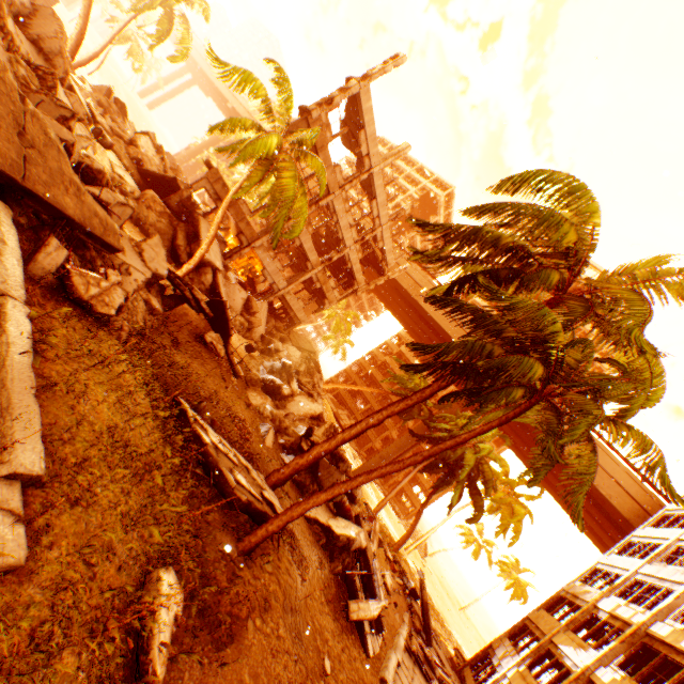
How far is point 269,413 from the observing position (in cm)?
1478

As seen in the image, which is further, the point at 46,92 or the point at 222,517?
the point at 46,92

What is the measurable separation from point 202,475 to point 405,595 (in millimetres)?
19566

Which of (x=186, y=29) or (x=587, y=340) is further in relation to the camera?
(x=186, y=29)

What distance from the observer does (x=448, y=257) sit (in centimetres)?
1100

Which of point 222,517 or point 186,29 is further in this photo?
point 186,29

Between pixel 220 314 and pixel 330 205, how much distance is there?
1199 cm

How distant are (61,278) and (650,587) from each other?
26.8 m

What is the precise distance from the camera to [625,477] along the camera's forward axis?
2717 cm

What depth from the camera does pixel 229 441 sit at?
34.4 feet

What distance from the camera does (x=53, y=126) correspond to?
724cm

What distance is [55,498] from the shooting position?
355 centimetres

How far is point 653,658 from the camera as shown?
12.7 meters

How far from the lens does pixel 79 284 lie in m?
6.09

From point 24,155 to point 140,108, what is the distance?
8503 cm

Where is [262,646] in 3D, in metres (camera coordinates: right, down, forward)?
(-1.41, 5.40, 6.07)

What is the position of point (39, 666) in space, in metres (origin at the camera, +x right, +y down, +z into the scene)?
(-2.01, 2.15, 2.27)

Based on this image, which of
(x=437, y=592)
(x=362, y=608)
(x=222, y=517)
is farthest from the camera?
(x=437, y=592)

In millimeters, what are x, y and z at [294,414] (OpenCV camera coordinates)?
(-2218, 3365, 15953)

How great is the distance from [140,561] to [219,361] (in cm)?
1008

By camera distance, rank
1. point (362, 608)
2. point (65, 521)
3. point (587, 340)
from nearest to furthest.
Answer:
point (65, 521), point (587, 340), point (362, 608)

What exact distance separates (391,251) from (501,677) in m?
28.2

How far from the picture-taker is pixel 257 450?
38.6ft
